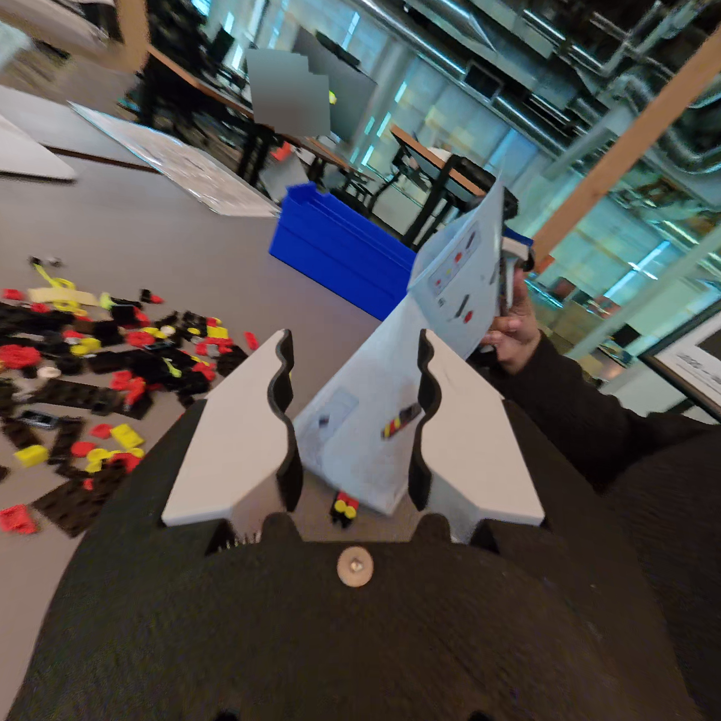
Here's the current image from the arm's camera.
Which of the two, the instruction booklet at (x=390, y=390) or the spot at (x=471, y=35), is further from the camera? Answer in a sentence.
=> My answer is the spot at (x=471, y=35).
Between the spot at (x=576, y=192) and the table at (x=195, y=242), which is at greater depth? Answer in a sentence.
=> I'd go with the spot at (x=576, y=192).
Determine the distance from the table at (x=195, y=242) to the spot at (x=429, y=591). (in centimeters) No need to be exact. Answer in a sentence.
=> They're about 45 cm apart.
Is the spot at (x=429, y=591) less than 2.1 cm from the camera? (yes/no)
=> No.
